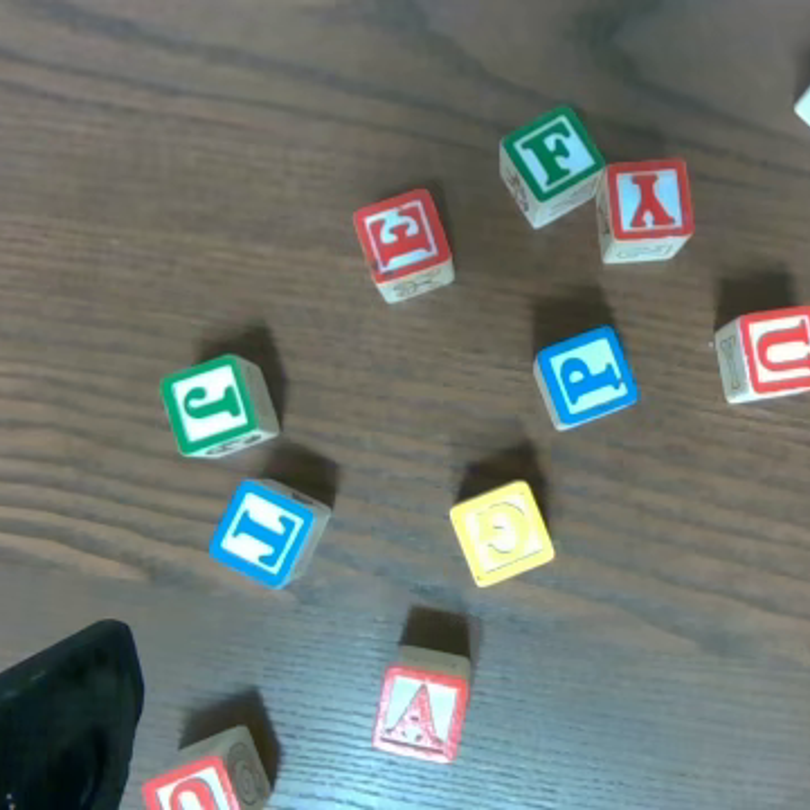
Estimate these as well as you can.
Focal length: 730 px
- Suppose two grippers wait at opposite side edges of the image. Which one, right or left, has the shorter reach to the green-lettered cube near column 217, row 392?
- Left
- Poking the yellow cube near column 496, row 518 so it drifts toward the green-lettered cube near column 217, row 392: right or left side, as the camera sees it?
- Right
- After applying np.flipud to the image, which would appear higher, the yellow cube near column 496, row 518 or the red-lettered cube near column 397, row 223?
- The yellow cube
